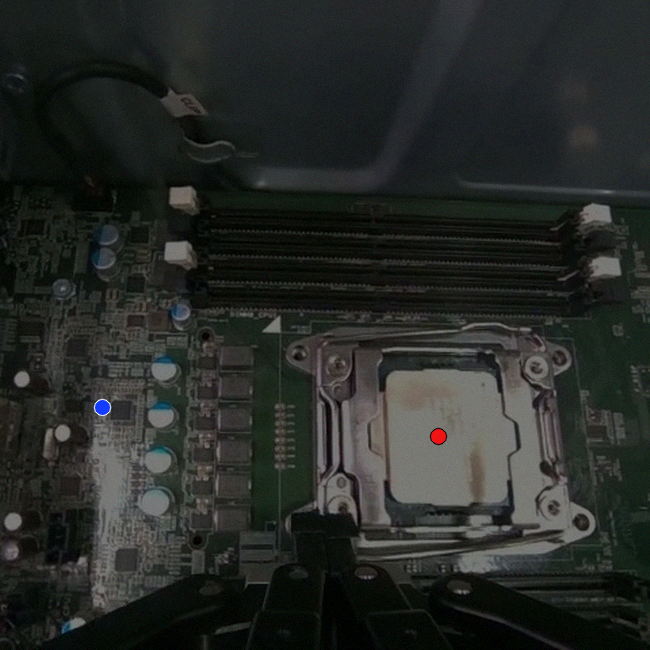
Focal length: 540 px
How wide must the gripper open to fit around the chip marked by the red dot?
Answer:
about 1.8 inches
